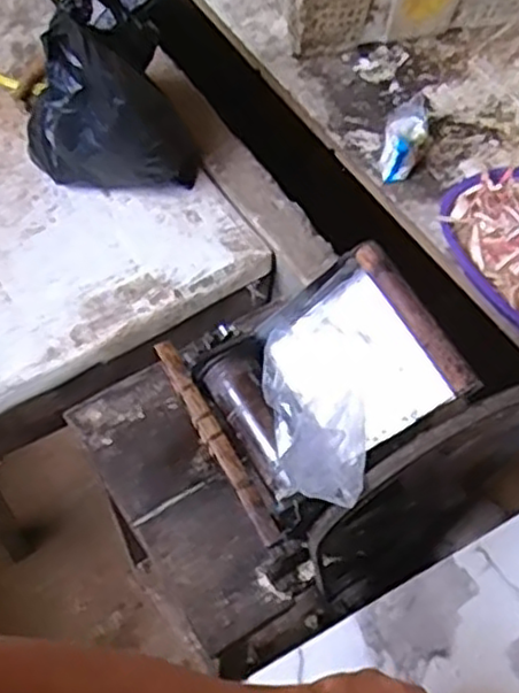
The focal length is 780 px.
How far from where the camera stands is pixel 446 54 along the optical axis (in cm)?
135.9

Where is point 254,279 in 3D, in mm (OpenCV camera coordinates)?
(-9, -98, 1155)

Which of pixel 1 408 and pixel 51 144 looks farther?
pixel 51 144

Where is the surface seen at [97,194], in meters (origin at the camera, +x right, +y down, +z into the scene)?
(-0.251, -0.232, 1.194)

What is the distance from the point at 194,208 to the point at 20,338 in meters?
0.336

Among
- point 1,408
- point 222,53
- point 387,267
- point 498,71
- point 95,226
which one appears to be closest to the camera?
point 387,267

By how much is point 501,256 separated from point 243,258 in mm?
359

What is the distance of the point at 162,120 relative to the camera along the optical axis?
116.7cm

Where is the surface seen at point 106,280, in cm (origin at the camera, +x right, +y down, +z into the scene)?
(-22.2, -9.4, 111.6)

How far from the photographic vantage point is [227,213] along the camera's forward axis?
120.2cm

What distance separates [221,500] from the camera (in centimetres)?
93.4

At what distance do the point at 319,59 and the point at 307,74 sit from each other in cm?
3.8

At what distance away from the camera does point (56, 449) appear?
5.177 feet

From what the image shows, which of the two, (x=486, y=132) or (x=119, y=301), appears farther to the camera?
(x=486, y=132)

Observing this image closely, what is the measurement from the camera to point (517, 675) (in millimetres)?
626

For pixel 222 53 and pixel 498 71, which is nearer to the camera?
pixel 498 71

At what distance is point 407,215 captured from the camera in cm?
118.7

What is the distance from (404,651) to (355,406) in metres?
0.207

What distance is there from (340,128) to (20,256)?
54.1cm

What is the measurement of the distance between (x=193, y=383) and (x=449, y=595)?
0.304 metres

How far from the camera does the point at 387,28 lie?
52.83 inches

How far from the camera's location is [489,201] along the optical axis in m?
1.078

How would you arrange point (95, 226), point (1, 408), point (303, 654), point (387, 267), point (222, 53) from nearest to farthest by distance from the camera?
1. point (303, 654)
2. point (387, 267)
3. point (1, 408)
4. point (95, 226)
5. point (222, 53)
